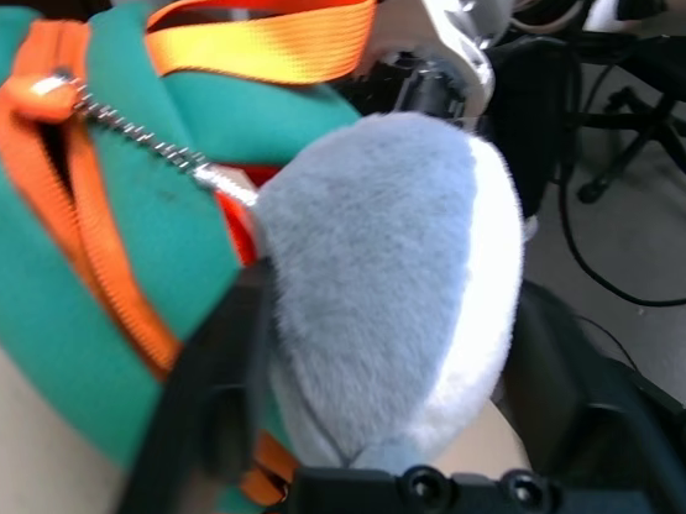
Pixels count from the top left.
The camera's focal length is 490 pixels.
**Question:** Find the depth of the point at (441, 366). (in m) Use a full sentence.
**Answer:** From the lens, the point at (441, 366) is about 0.088 m away.

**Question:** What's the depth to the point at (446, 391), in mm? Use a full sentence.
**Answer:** The depth of the point at (446, 391) is 88 mm.

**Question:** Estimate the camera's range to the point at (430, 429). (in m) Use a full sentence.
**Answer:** The point at (430, 429) sits 0.089 m from the camera.

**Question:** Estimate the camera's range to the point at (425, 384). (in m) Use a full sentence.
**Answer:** From where the picture was taken, the point at (425, 384) is about 0.088 m away.

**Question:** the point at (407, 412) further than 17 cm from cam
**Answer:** No.

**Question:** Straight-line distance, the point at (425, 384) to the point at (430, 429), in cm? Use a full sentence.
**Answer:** Taking depth into account, the point at (425, 384) and the point at (430, 429) are 0.9 cm apart.

